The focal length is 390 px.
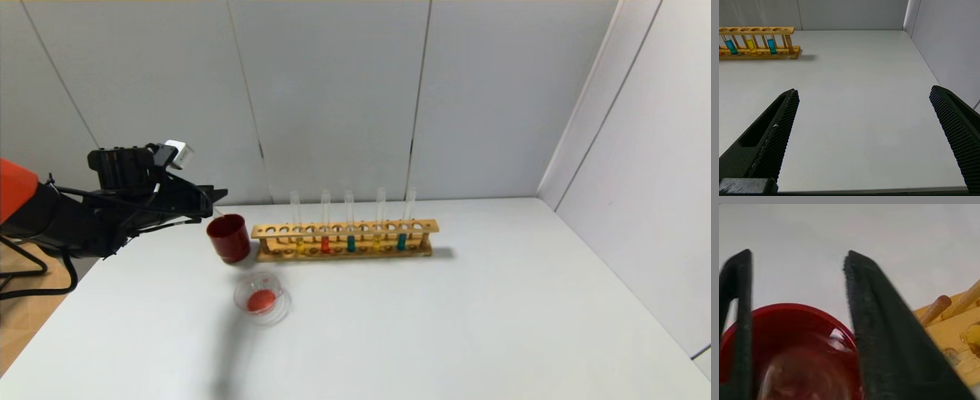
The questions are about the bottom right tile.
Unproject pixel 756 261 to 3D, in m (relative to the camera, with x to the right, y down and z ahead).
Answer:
(-0.077, -0.034, 0.321)

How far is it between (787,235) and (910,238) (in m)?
0.10

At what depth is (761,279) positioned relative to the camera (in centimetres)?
31.5

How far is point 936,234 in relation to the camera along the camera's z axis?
0.36m

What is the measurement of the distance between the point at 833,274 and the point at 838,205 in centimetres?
7.0

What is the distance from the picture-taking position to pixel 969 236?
36.2 cm

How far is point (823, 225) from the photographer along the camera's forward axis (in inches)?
13.55

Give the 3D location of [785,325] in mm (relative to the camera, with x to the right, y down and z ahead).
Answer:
(-37, 13, 223)

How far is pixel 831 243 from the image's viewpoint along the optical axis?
33.8 centimetres

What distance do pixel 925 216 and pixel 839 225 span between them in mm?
77

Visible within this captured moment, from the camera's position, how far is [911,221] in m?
0.36

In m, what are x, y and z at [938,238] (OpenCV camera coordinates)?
(0.073, -0.055, 0.356)

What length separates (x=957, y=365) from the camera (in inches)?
8.60

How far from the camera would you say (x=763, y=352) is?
0.23 m

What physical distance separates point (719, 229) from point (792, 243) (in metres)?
0.07

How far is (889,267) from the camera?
0.34m

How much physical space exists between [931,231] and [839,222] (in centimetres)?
7.8
